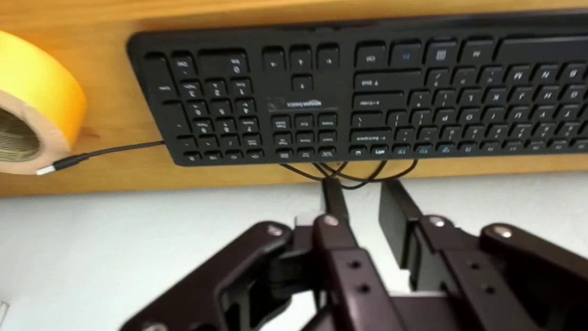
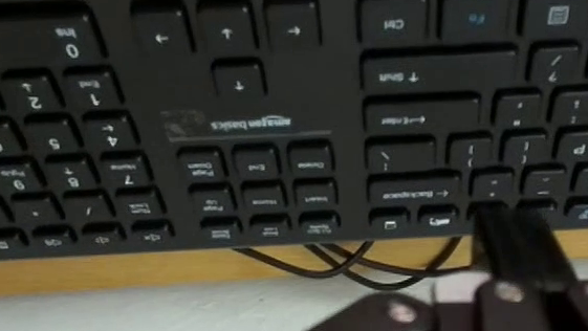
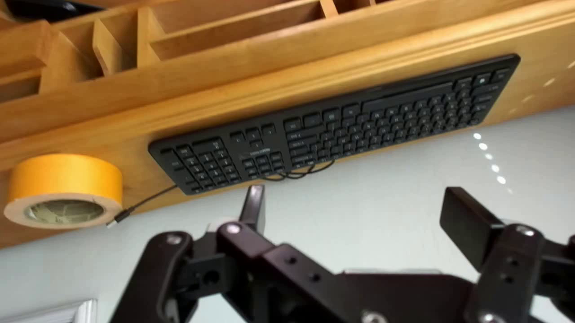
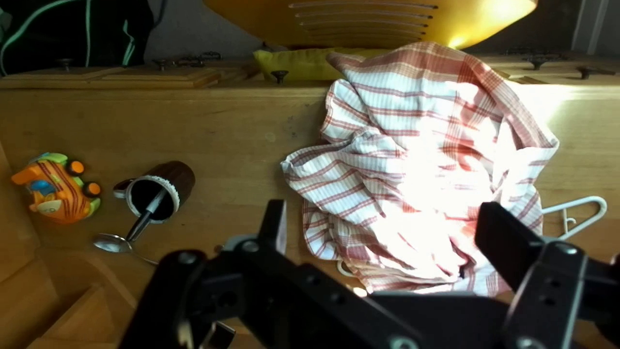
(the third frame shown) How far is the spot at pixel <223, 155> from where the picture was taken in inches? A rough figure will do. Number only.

16

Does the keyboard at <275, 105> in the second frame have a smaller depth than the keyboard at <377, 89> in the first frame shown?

yes

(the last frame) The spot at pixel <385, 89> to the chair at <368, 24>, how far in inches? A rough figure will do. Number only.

6

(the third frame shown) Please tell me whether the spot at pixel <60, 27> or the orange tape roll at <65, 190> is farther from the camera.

spot at pixel <60, 27>

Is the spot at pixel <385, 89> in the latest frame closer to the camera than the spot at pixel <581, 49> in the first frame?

no

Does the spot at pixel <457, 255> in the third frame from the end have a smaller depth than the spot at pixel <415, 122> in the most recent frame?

yes

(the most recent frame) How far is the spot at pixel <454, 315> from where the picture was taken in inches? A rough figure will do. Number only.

3

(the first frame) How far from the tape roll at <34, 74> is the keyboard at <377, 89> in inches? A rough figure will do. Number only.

10

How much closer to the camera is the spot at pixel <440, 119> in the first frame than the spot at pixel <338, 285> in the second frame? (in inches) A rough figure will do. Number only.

3

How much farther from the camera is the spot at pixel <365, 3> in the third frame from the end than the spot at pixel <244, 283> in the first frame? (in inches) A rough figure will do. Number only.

5

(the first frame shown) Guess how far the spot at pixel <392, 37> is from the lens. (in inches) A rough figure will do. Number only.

10

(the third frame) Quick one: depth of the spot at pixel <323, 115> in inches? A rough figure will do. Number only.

16

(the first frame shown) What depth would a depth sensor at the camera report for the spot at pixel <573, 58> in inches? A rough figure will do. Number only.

11

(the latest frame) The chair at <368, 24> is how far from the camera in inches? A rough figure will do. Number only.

22

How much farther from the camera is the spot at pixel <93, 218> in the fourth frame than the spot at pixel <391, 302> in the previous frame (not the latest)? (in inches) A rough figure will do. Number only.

21

